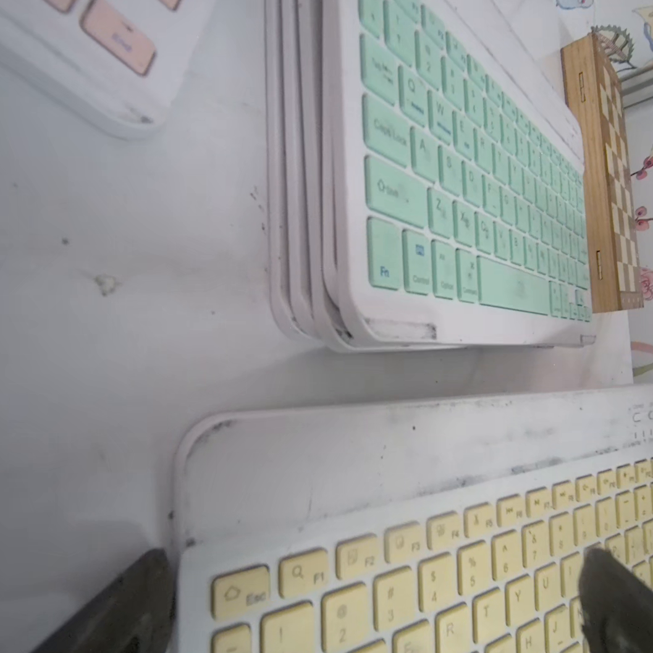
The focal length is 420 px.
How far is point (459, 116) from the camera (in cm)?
15.9
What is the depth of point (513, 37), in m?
0.205
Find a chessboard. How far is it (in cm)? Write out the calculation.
Position in the image: (592, 80)
Endpoints: (586, 36), (620, 309)
Apparent span = √((620 - 586)² + (309 - 36)²) = 275 px
Real span ≈ 23.9 cm
Distance from the camera = focal length · real span / apparent span = 420 · 23.9 / 275 = 36.5 cm
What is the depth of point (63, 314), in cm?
8.5
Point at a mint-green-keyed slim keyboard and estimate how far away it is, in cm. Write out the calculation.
Position in the image: (460, 211)
Endpoints: (455, 13), (458, 343)
Apparent span = √((458 - 455)² + (343 - 13)²) = 330 px
Real span ≈ 12.1 cm
Distance from the camera = focal length · real span / apparent span = 420 · 12.1 / 330 = 15.4 cm
